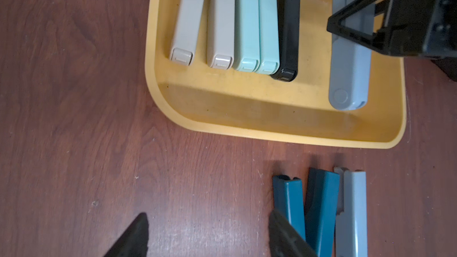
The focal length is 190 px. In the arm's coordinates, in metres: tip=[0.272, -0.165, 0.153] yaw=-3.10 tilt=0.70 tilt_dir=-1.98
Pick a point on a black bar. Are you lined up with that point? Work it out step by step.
Black bar: pixel (288, 26)
Going straight down, the gripper lands at: (170, 169)
Gap right in the picture ~ 0.145 m
Gap up in the picture ~ 0.172 m
Picture right, in the arm's axes = (cos(yaw), sin(yaw)) = (cos(-3.10), sin(-3.10)) = (-0.999, -0.042)
Picture up, in the arm's axes = (-sin(yaw), cos(yaw)) = (0.042, -0.999)
Move = gap right * picture right + gap up * picture up = 0.145 * (-0.999, -0.042) + 0.172 * (0.042, -0.999) = (-0.138, -0.178) m
Goal = tip + move = (0.272, -0.165) + (-0.138, -0.178) = (0.134, -0.343) m
Length of the move = sqrt((-0.138)**2 + (-0.178)**2) = 0.225 m
Lined up (within 0.02 m)? 0.225 >= 0.02, so no
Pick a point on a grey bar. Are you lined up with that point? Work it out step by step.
Grey bar: pixel (349, 73)
Going straight down, the gripper lands at: (170, 169)
Gap right in the picture ~ 0.177 m
Gap up in the picture ~ 0.098 m
Picture right, in the arm's axes = (cos(yaw), sin(yaw)) = (cos(-3.10), sin(-3.10)) = (-0.999, -0.042)
Picture up, in the arm's axes = (-sin(yaw), cos(yaw)) = (0.042, -0.999)
Move = gap right * picture right + gap up * picture up = 0.177 * (-0.999, -0.042) + 0.098 * (0.042, -0.999) = (-0.173, -0.105) m
Goal = tip + move = (0.272, -0.165) + (-0.173, -0.105) = (0.099, -0.270) m
Length of the move = sqrt((-0.173)**2 + (-0.105)**2) = 0.202 m
Lined up (within 0.02 m)? 0.202 >= 0.02, so no
